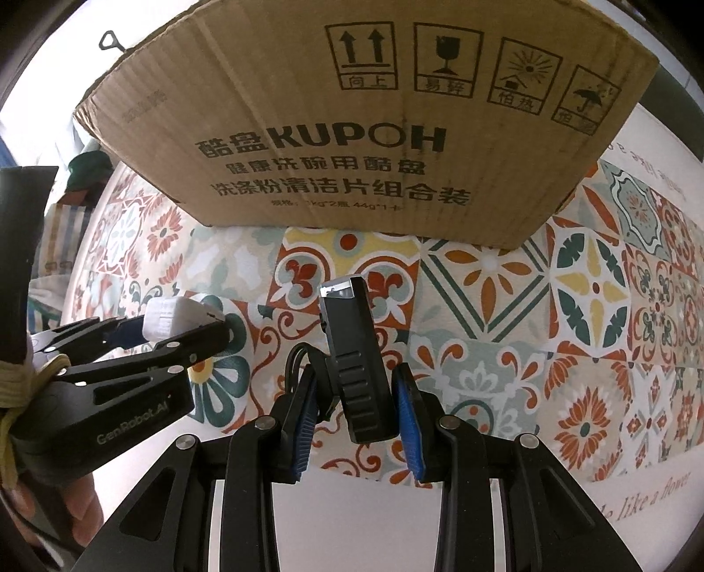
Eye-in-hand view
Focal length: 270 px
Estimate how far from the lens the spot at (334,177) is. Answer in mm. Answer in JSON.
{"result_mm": 112}
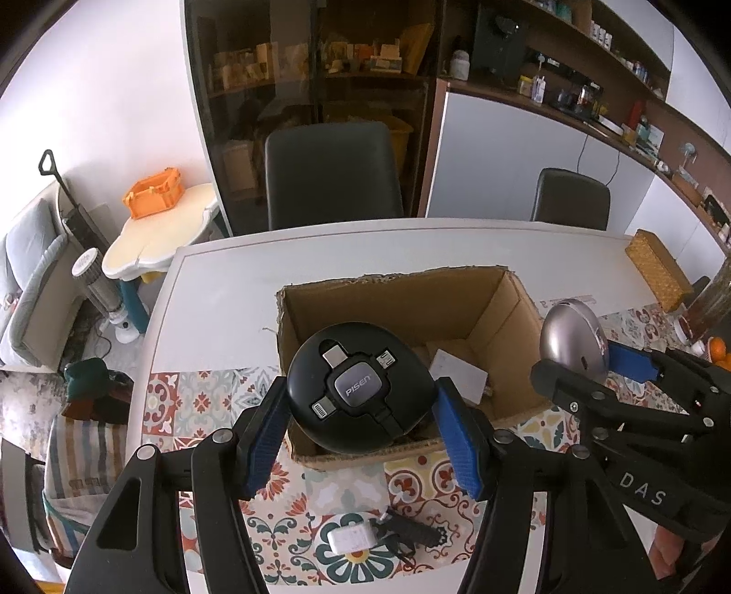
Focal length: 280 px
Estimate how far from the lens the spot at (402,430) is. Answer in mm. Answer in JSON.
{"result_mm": 97}
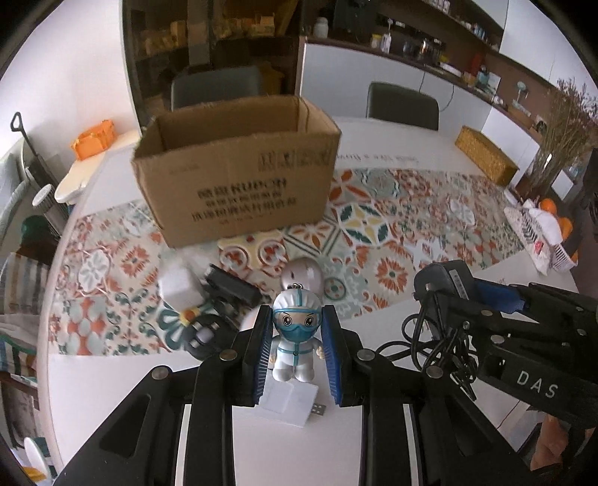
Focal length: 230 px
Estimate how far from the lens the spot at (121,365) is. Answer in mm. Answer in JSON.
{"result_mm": 197}
